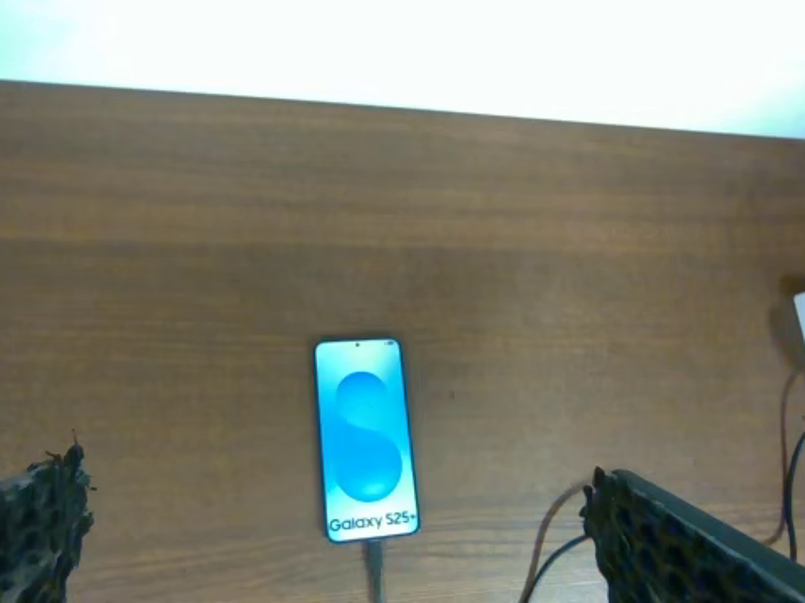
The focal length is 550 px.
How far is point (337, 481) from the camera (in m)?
0.429
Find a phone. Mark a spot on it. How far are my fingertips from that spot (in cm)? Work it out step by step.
Where the fingertips would meet: pixel (342, 494), depth ≈ 9.5 cm
Phone: pixel (364, 424), depth ≈ 44.5 cm
Ahead = object depth - fingertip depth = 44.5 - 9.5 = 35.0 cm
Right of the fingertips ≈ 1.4 cm
Down from the fingertips ≈ 6.6 cm
Total distance = √(ahead² + right² + down²) = √(35.0² + 1.4² + 6.6²) = 35.6 cm
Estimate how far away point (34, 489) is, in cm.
8.5
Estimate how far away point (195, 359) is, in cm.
44.2
